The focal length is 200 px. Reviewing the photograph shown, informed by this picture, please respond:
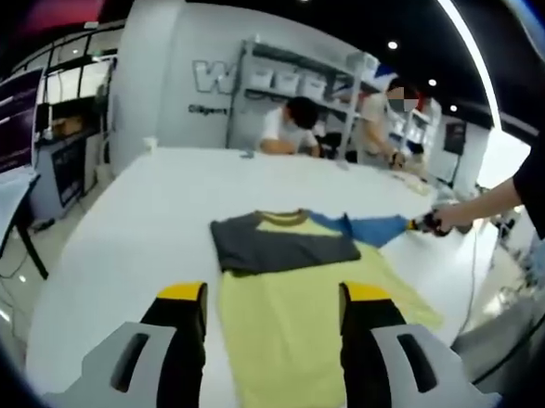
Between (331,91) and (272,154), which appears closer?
(272,154)

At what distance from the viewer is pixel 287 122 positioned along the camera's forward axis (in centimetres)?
127.3

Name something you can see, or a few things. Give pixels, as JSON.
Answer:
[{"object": "bare forearm", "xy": [478, 203]}]

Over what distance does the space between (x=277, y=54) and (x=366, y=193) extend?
2239mm

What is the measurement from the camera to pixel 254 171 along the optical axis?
2.658 ft

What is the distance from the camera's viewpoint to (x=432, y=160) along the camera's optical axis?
11.393 feet

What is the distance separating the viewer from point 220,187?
60.1cm

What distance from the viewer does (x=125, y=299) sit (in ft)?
0.664

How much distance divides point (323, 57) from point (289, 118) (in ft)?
7.505

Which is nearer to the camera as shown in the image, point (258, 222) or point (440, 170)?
point (258, 222)

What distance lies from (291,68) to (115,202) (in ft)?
9.614

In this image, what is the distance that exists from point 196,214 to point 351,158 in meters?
1.517

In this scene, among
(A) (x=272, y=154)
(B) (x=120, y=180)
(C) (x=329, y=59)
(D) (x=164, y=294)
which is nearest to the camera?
(D) (x=164, y=294)

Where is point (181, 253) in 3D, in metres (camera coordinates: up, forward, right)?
(-0.090, 0.321, -0.163)

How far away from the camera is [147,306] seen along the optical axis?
208mm

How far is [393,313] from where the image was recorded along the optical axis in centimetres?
6.5

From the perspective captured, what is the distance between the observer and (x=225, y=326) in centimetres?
21.6

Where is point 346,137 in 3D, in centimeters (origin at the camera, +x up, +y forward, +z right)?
(93.1, 254.0, 104.9)
